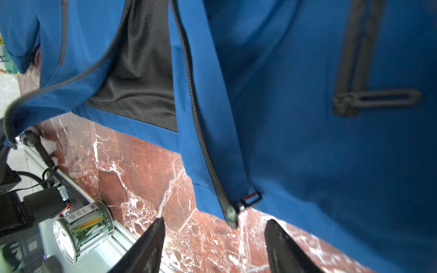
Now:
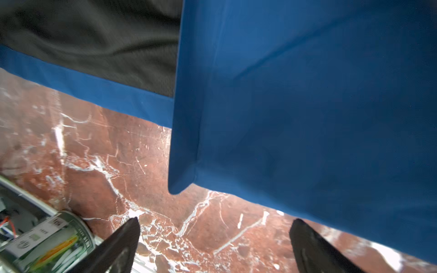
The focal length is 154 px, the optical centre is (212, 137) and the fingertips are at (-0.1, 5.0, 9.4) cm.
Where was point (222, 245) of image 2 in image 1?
[182, 225]
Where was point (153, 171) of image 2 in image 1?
[140, 169]
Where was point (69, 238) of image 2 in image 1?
[98, 217]
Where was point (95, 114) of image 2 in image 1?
[111, 134]
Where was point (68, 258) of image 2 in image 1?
[95, 230]
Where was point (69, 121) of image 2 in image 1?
[99, 139]
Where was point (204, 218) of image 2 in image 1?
[170, 203]
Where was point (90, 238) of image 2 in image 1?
[111, 220]
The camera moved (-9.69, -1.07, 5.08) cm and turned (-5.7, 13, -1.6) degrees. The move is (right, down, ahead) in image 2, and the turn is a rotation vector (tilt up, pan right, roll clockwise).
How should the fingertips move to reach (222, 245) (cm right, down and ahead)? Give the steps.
Match in image 1: (182, 225)
Lens distortion: small
Corrected for the turn = (182, 225) rotated by (5.7, -13, 1.6) degrees = (144, 210)
Disparity in x = 144 − 222 = -78 px
Pixels from centre = 144 − 212 = -68 px
Depth = (focal length × move right − pixels from centre × move ahead) ÷ disparity = (154 × (-9.69) − (-68) × 5.08) ÷ (-78) = (-1492.26 − (-345.44)) ÷ (-78) = -1146.82 ÷ (-78) = 14.7 cm
Right of the camera ≈ 0.9 cm
Down from the camera ≈ 9.7 cm
From the fingertips = (right, down, depth) − fingertips = (0.9, 9.7, 14.7) − (-0.1, 5.0, 9.4) = (1.0, 4.7, 5.3) cm
Between the fingers? no
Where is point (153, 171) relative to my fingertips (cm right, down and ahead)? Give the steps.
Match in image 1: (140, 169)
Lens distortion: small
Corrected for the turn = (140, 169) rotated by (5.7, -13, 1.6) degrees = (92, 154)
Disparity in x = 92 − 153 = -61 px
Pixels from centre = 92 − 212 = -120 px
Depth = (focal length × move right − pixels from centre × move ahead) ÷ disparity = (154 × (-9.69) − (-120) × 5.08) ÷ (-61) = (-1492.26 − (-609.6)) ÷ (-61) = -882.66 ÷ (-61) = 14.5 cm
Right of the camera ≈ -5.6 cm
Down from the camera ≈ 2.9 cm
From the fingertips = (right, down, depth) − fingertips = (-5.6, 2.9, 14.5) − (-0.1, 5.0, 9.4) = (-5.5, -2.1, 5.1) cm
Between the fingers? no
